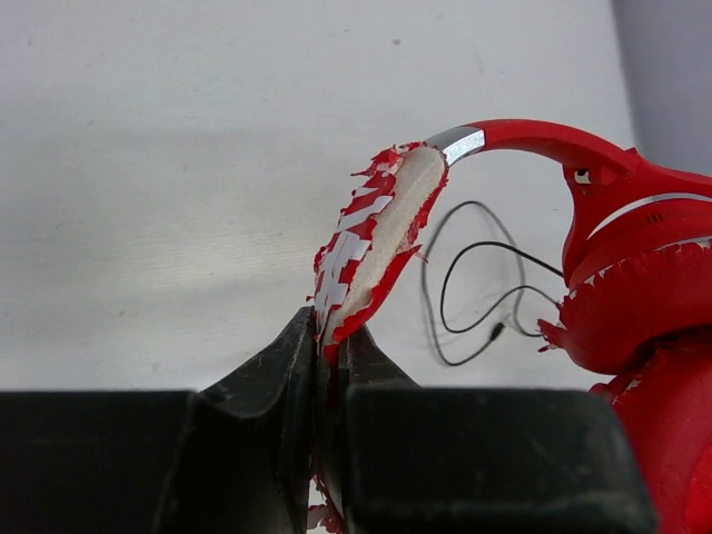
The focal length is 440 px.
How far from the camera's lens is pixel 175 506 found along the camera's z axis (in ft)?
0.116

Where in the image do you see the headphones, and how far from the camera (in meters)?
(634,302), 0.143 meters

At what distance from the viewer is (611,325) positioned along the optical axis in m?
0.150

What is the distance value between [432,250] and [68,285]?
0.309 m

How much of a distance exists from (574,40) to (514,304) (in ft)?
1.225

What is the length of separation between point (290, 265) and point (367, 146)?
5.44 inches

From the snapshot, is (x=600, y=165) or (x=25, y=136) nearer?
(x=600, y=165)

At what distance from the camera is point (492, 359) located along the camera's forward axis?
0.455m

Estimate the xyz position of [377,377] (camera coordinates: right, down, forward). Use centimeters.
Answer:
(0.6, 2.1, 8.6)

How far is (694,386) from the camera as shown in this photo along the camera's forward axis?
141 millimetres

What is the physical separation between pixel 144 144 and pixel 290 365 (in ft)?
0.963

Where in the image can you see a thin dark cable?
(473, 295)

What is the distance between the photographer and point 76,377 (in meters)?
0.291

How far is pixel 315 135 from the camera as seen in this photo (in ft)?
1.273

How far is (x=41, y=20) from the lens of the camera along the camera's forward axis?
301 mm

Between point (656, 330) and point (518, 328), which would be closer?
point (656, 330)

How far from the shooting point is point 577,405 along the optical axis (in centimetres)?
3.4

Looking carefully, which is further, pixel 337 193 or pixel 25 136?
pixel 337 193

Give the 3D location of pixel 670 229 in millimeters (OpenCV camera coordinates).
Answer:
(106, -14, 141)
